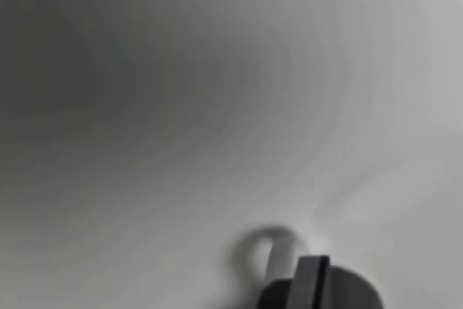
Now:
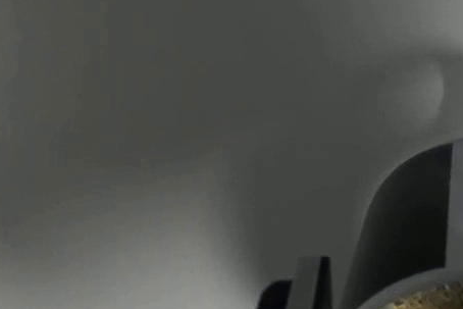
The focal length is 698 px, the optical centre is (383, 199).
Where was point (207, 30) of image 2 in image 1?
[148, 263]
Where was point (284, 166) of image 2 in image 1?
out of view
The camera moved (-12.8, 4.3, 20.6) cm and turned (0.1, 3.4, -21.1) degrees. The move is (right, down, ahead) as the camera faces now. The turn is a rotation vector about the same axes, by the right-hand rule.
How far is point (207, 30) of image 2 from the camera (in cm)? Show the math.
Same point in image 1: (148, 263)
Lens distortion: small
Corrected for the turn = (148, 263) rotated by (-0.1, -3.4, 21.1) degrees = (94, 167)
Shift in y = 167 - 30 = 137 px
Pixels from centre = 167 - 199 = -32 px
Depth = (focal length · move down - pixels from centre · move ahead) / shift = (698 · 4.3 - (-32) · 20.6) / 137 = (3001.4 - (-659.2)) / 137 = 3660.6 / 137 = 26.7 cm
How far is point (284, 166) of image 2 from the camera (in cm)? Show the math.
Same point in image 1: out of view, so can't triangulate
Depth by eye ≈ 28.3 cm
